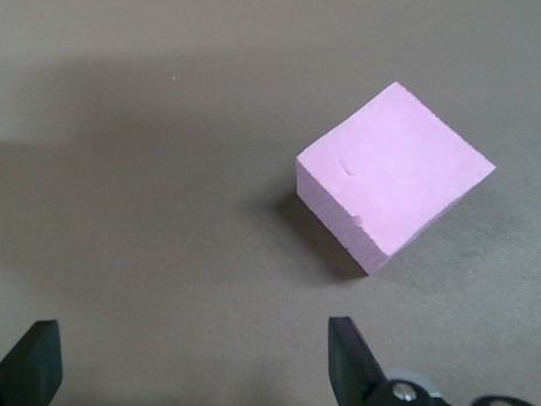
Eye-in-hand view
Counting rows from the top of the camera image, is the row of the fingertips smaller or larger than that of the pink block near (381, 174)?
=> larger
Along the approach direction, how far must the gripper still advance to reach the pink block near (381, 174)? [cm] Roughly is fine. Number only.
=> 4
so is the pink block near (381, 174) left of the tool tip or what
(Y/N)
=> N
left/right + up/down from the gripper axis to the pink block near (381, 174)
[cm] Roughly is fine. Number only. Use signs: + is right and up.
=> (8, 5)
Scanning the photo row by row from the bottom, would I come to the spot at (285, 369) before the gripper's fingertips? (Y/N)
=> Y
